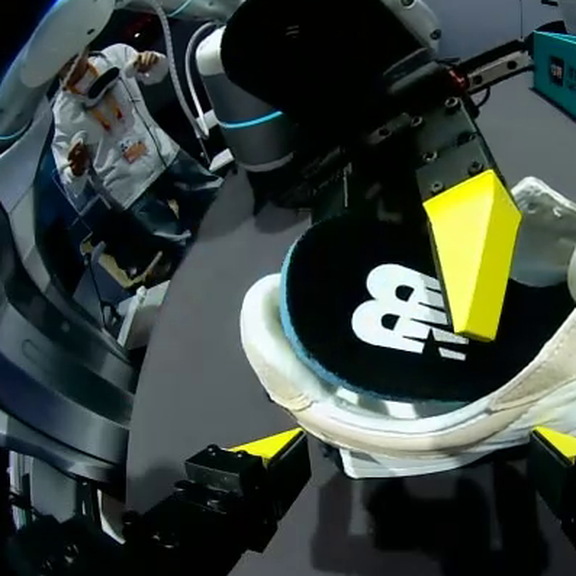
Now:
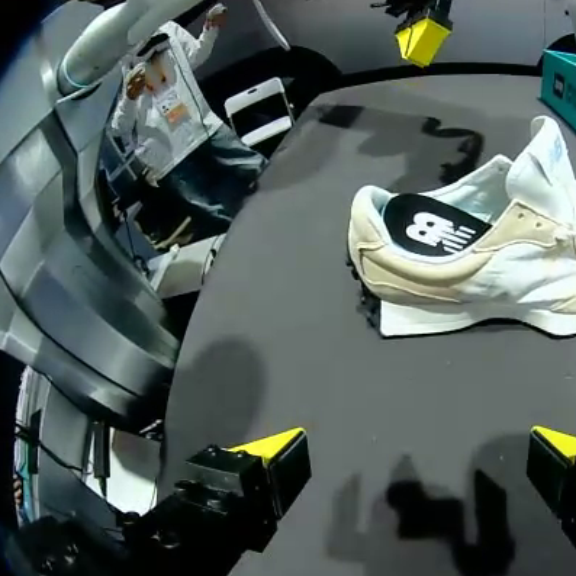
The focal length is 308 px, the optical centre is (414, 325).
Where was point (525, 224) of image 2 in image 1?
out of view
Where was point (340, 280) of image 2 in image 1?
hidden
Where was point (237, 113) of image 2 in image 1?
[206, 133]
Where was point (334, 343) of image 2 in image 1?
hidden
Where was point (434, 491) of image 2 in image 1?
out of view
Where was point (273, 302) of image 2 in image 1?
[208, 407]
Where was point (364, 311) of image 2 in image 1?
hidden
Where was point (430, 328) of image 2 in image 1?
[417, 471]
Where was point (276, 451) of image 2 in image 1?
on the gripper
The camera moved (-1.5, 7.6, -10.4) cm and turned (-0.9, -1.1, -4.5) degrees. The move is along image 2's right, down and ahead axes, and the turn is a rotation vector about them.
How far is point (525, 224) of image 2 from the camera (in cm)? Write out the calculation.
In image 1: out of view, so can't triangulate
Depth by eye ≈ 18.6 cm
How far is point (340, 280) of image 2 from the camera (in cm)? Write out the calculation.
In image 1: hidden, so can't triangulate
Depth by eye ≈ 31.6 cm
